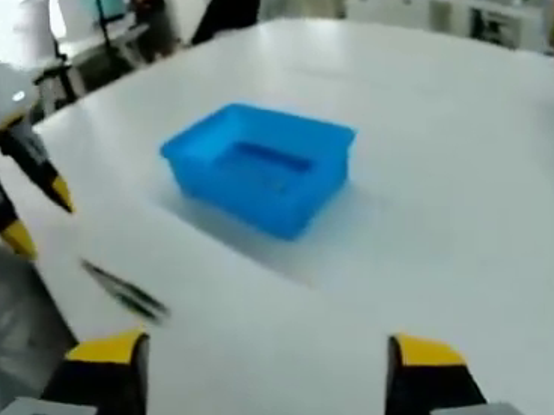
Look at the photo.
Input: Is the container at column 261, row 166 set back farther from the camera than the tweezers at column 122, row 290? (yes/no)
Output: Yes.
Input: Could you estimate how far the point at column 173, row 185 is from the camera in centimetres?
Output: 35.2
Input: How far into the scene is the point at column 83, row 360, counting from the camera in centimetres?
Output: 7.6
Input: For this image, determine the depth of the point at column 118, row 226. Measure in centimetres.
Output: 30.8
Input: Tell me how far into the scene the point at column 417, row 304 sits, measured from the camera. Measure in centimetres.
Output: 21.2
